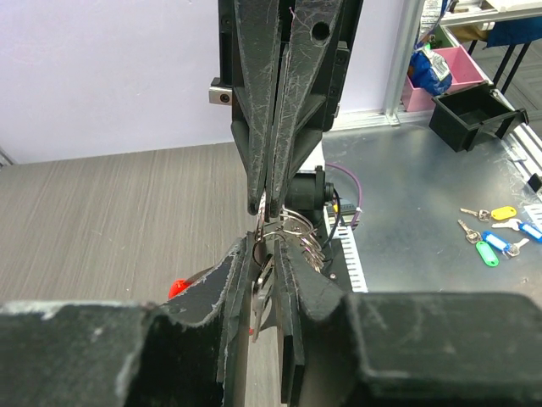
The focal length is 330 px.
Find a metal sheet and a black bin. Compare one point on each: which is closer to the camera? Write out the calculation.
Metal sheet: pixel (415, 249), depth ≈ 60.4 cm
Black bin: pixel (471, 106), depth ≈ 78.8 cm
Depths: 60.4 < 78.8
Closer: metal sheet
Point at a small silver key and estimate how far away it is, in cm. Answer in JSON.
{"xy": [512, 252], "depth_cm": 58.1}
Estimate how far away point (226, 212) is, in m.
0.70
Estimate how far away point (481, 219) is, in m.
0.63
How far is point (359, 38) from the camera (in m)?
0.70
